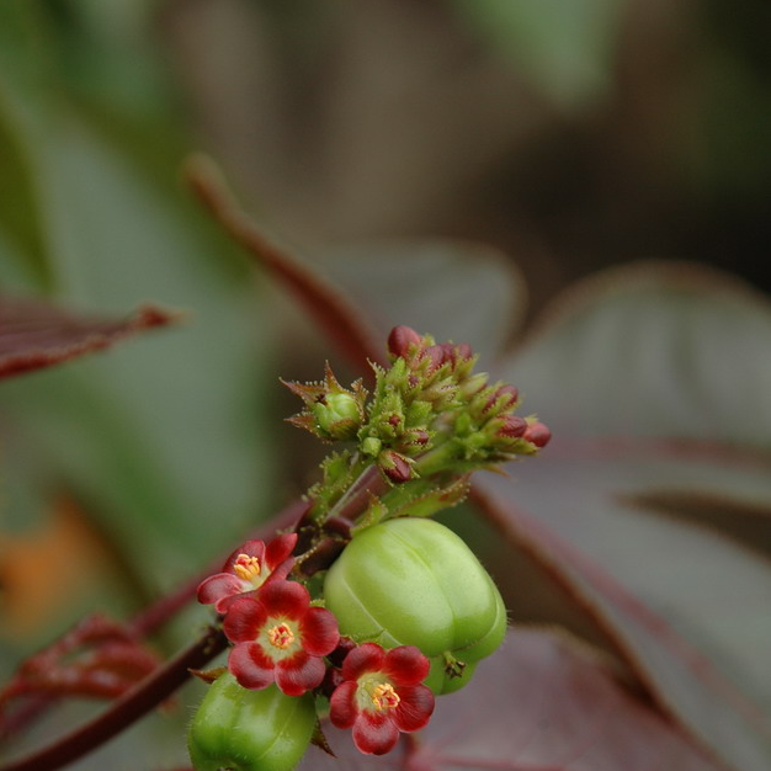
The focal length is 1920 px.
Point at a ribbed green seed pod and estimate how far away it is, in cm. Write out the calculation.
Location: (418, 595)
Endpoints: (343, 552), (499, 643)
Apparent size = √((499 - 343)² + (643 - 552)²) = 181 px
Actual size ≈ 1.2 cm
Depth = focal length · actual size / apparent size = 1920 · 1.2 / 181 = 12.7 cm
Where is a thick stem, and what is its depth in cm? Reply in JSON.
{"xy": [84, 733], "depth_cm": 15.2}
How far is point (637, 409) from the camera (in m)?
0.213
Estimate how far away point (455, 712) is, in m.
0.172
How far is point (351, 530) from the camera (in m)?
0.134
